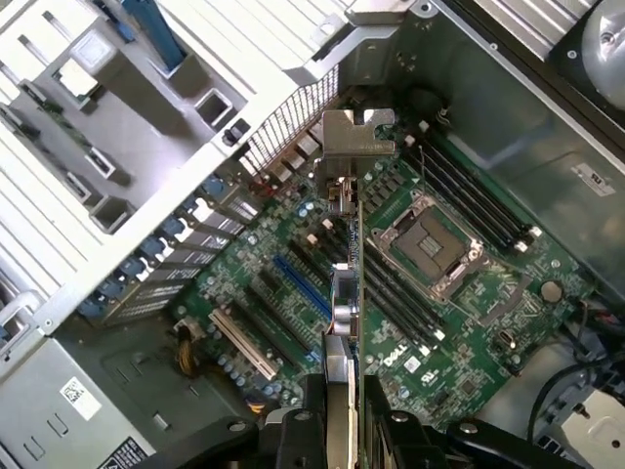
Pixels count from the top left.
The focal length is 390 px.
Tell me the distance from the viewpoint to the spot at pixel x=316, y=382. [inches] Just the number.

4.8

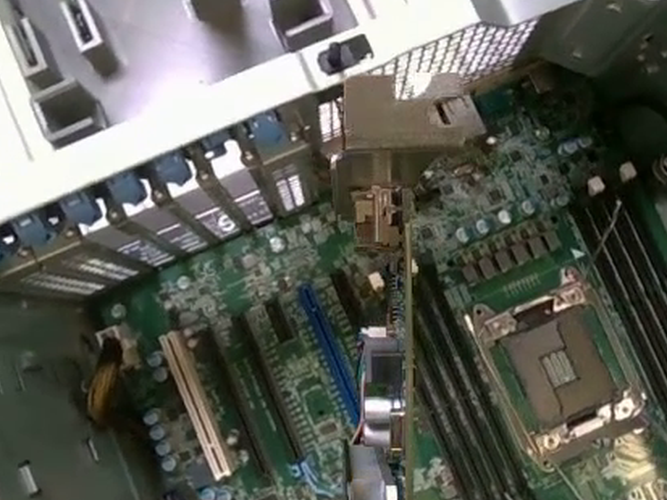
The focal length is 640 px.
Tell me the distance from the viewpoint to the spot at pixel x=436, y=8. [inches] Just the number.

9.1

